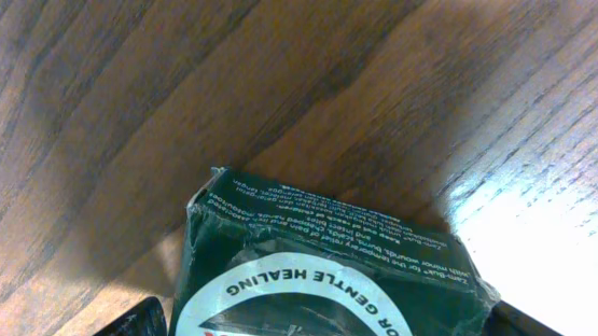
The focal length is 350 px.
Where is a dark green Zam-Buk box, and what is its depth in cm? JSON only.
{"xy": [335, 296], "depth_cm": 7.2}
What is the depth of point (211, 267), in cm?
7.3
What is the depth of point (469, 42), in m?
0.07
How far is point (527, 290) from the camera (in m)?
0.09
